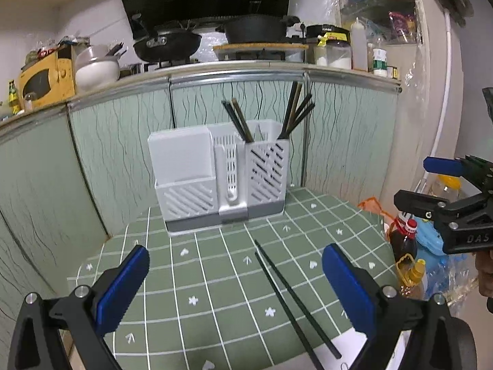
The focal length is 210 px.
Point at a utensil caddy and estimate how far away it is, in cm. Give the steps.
Pixel: (245, 186)
Opposite edges: (154, 186), (288, 160)
Apparent size = sqrt((288 - 154)**2 + (186 - 160)**2) = 136 px
Actual size ~ 23.8 cm
Distance from the camera = focal length * actual size / apparent size = 210 * 23.8 / 136 = 36.8 cm
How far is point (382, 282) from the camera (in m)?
0.251
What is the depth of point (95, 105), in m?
0.600
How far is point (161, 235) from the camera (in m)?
0.391
